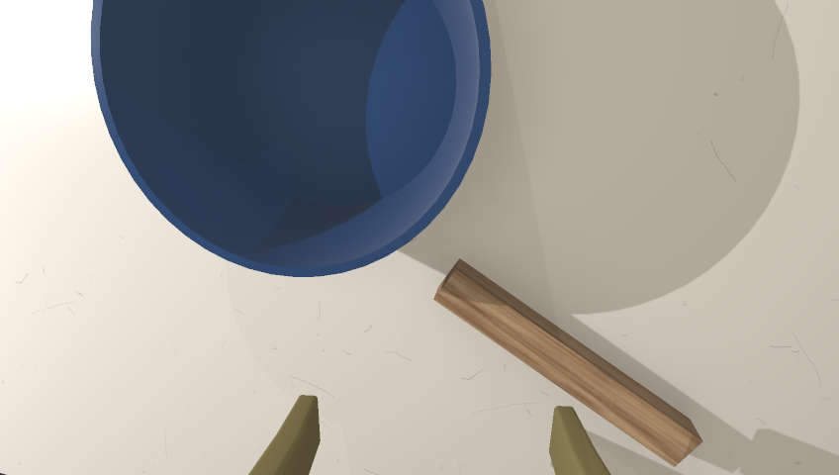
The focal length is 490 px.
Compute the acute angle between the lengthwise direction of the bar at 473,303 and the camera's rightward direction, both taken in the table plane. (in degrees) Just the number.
34
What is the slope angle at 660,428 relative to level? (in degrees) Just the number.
0
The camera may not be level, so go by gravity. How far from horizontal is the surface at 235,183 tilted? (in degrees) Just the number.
74
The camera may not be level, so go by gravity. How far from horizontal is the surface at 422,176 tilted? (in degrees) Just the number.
71
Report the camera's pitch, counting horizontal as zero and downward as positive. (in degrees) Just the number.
72
